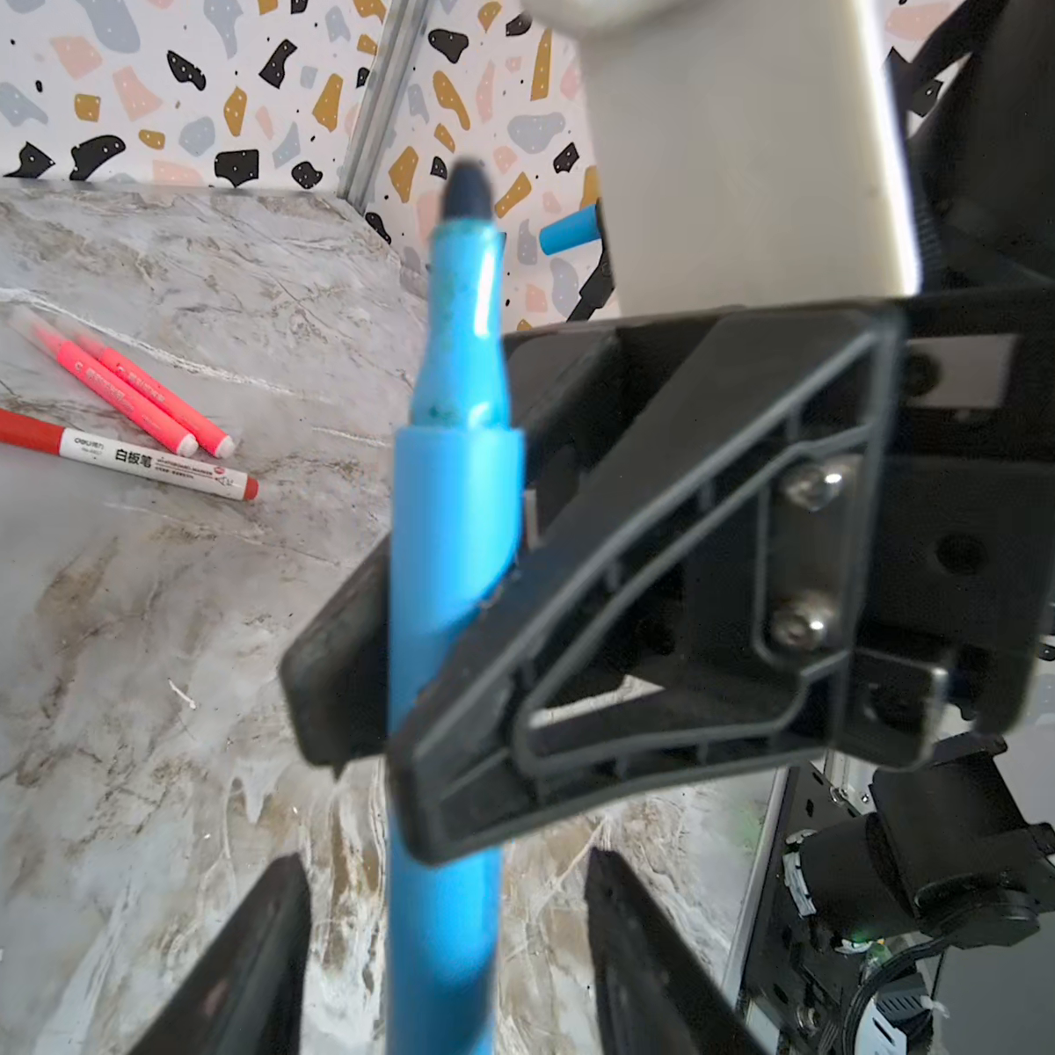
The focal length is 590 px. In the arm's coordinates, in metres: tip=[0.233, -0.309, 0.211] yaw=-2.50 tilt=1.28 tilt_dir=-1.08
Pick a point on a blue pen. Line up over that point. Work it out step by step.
Blue pen: at (453, 549)
Where the gripper would land: (454, 883)
Offset right in the image ≈ -0.024 m
Offset up in the image ≈ 0.017 m
Image right, in the arm's axes = (cos(yaw), sin(yaw)) = (cos(-2.50), sin(-2.50)) = (-0.801, -0.598)
Image up, in the arm's axes = (-sin(yaw), cos(yaw)) = (0.598, -0.801)
Move = offset right * image right + offset up * image up = -0.024 * (-0.801, -0.598) + 0.017 * (0.598, -0.801) = (0.029, 0.001) m
New position = tip + move = (0.233, -0.309) + (0.029, 0.001) = (0.262, -0.308) m
Distance to move = sqrt(0.029^2 + 0.001^2) = 0.029 m
Lined up before the move (within 0.02 m)? 0.029 >= 0.02, so no
